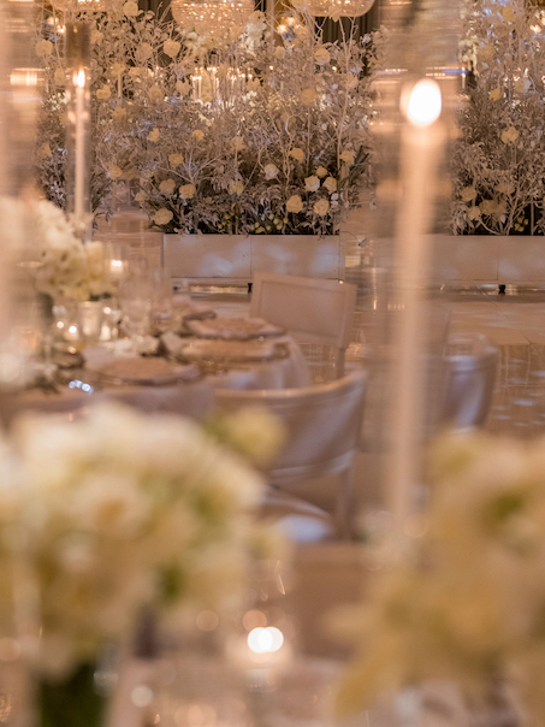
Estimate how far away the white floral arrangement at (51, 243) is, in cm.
262.3
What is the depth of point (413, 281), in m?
0.854
